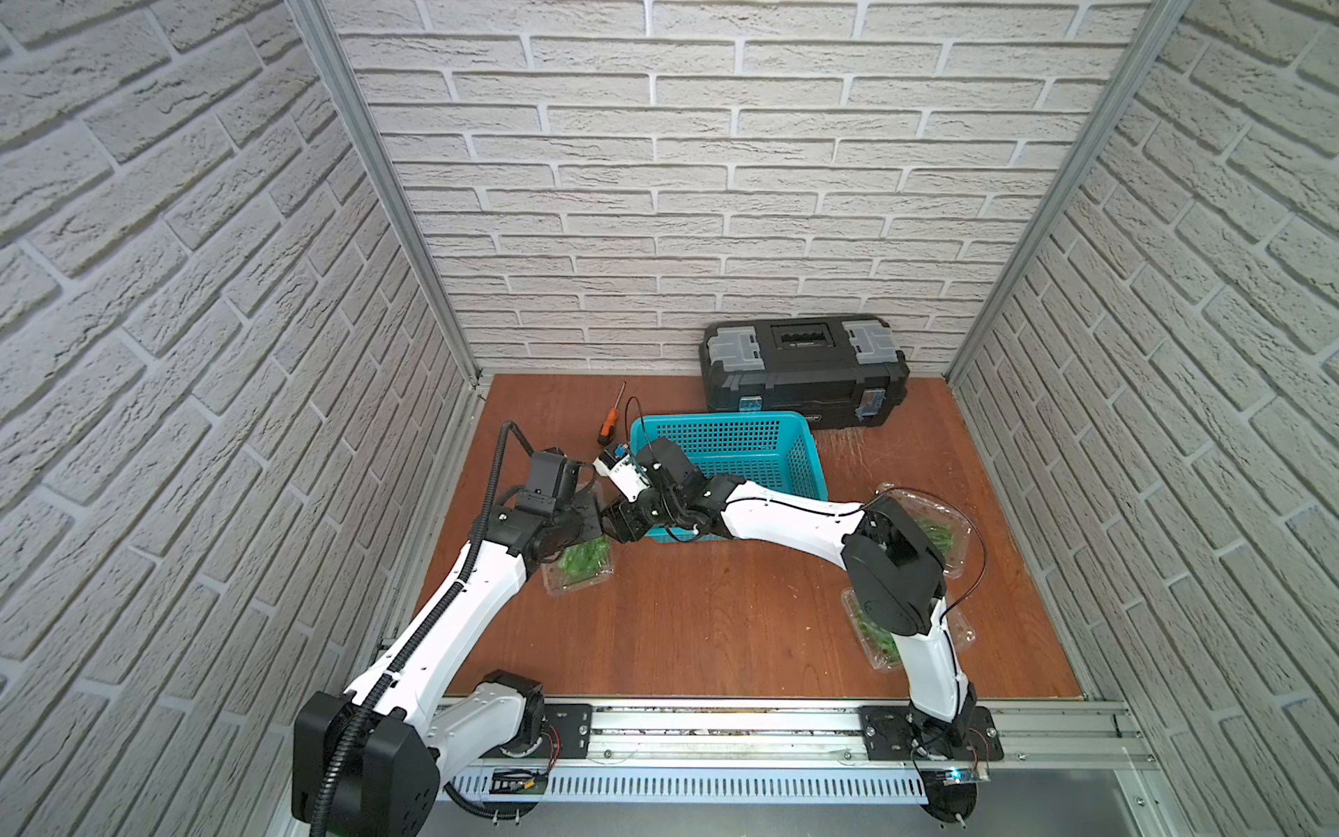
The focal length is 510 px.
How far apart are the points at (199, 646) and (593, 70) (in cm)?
91.7
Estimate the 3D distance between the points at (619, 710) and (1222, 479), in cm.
87.7
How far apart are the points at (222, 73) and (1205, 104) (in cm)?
122.1
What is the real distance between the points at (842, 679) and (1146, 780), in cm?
43.8
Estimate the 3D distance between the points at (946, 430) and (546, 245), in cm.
94.8
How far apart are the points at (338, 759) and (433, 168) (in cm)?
89.9
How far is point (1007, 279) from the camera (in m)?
1.032
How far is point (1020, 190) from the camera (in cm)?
91.9
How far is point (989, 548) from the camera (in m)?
0.953
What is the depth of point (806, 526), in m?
0.569
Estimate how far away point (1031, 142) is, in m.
0.859
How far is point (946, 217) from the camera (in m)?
0.965
